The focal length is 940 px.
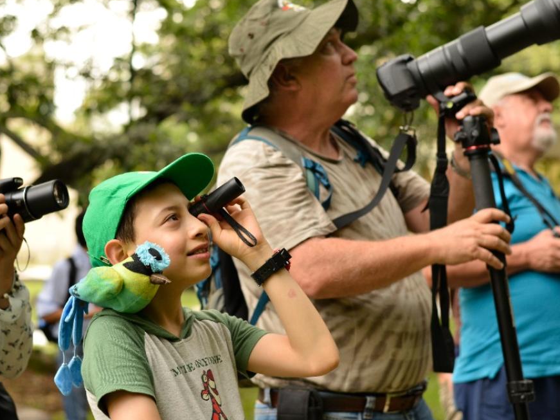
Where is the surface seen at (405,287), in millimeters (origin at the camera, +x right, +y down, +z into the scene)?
(389, 240, 2931)

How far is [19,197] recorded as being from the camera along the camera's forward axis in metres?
2.46

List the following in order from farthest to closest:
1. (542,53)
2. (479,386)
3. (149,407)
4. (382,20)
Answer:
(542,53)
(382,20)
(479,386)
(149,407)

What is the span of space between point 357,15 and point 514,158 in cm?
130

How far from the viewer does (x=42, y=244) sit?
32.3 m

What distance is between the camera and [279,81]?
9.99 ft

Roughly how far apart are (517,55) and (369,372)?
8156mm

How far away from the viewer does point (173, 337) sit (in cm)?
202

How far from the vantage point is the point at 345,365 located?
9.01 ft

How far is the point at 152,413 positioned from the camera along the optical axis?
1.80m

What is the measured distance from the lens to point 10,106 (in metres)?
8.03

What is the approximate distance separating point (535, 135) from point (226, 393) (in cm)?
252

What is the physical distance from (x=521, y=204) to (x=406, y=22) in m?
3.91

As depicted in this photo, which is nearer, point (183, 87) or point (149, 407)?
point (149, 407)

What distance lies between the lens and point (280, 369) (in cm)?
214

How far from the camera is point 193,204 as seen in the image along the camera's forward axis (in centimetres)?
209

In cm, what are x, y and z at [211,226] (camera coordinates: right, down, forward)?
(-15, 4, 206)

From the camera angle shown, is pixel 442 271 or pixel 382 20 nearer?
pixel 442 271

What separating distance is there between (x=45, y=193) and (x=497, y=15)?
613 cm

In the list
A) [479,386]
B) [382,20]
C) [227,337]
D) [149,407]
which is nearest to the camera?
[149,407]

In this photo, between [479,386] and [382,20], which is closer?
[479,386]

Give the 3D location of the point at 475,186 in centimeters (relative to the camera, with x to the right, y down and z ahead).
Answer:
(58, -7, 280)

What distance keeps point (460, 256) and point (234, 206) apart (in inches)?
31.1
